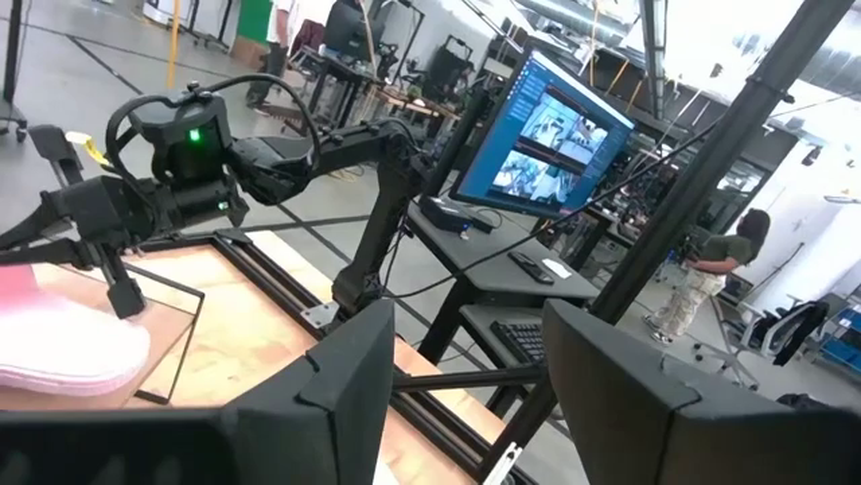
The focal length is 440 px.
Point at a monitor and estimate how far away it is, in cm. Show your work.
Location: (557, 134)
Endpoints: (515, 210), (581, 83)
Apparent span = sqrt((581 - 515)^2 + (210 - 83)^2) = 143 px
Real span ≈ 38.8 cm
Depth = focal length * real span / apparent span = 440 * 38.8 / 143 = 119.4 cm
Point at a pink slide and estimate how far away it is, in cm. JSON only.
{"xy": [73, 350], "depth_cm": 38.7}
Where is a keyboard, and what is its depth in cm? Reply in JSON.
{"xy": [518, 336], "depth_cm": 99.8}
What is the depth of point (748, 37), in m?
3.28
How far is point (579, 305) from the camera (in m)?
1.31
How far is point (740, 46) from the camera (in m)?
3.36
